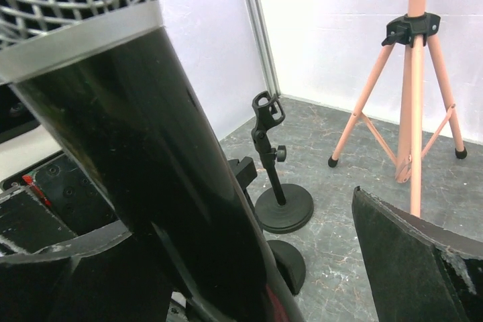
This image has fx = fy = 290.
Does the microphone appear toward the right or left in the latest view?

left

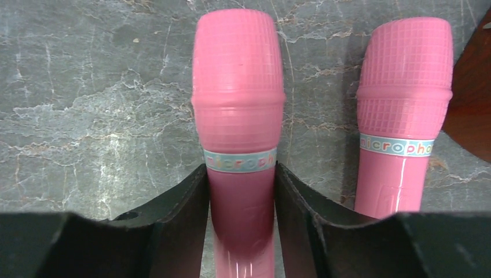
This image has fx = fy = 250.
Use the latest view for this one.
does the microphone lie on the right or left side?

right

